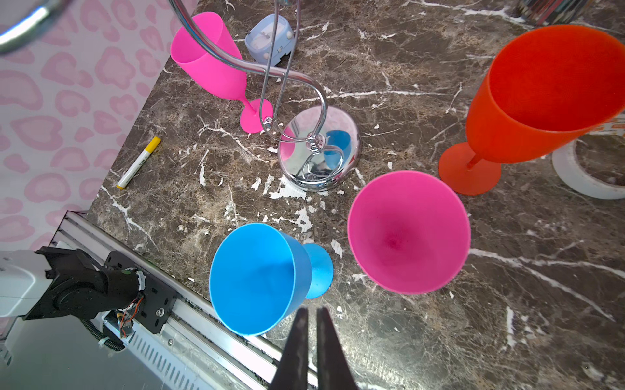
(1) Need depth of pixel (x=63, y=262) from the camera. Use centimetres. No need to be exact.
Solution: 31 cm.
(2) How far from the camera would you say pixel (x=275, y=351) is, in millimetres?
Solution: 319 mm.
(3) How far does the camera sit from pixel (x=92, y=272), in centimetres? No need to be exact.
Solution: 33 cm.
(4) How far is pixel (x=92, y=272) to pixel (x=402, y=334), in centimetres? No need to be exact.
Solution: 45 cm.
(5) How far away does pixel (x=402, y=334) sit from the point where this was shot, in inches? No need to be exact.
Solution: 11 in.
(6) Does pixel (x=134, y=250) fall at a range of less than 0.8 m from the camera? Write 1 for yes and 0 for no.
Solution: 1
